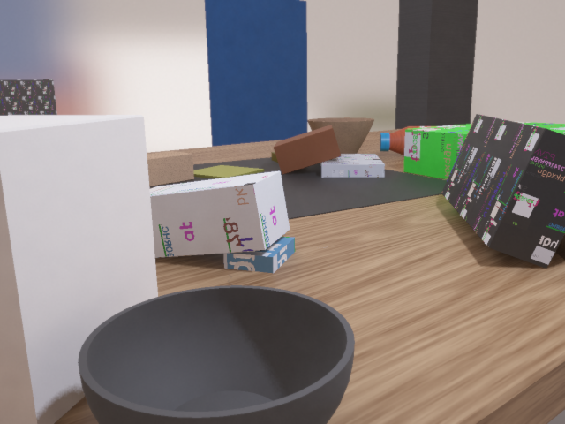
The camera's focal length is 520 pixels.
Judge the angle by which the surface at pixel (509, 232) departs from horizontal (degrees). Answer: 90
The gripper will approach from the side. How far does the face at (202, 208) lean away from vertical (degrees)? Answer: 0
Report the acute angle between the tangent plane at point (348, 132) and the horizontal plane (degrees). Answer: 64
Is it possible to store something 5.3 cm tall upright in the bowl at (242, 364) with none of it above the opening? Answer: No
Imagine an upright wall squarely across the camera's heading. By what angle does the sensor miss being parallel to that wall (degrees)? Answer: 13
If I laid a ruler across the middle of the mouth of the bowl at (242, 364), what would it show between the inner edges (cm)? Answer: 7.8
